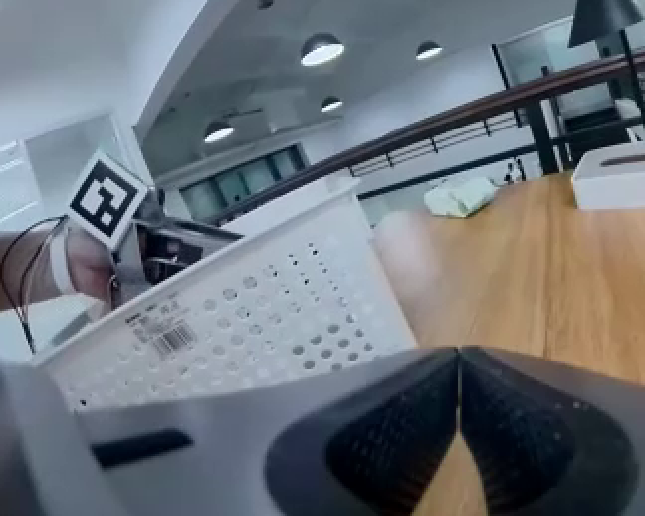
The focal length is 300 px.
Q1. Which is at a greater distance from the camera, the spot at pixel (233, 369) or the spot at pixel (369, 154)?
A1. The spot at pixel (369, 154) is the farther one.

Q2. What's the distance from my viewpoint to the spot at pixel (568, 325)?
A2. 0.232 metres.

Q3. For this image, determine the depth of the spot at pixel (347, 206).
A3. Roughly 0.218 metres from the viewpoint.

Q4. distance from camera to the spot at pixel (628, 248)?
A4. About 0.238 metres.

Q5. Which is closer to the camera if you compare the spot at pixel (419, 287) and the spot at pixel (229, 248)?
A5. The spot at pixel (229, 248) sits closer.

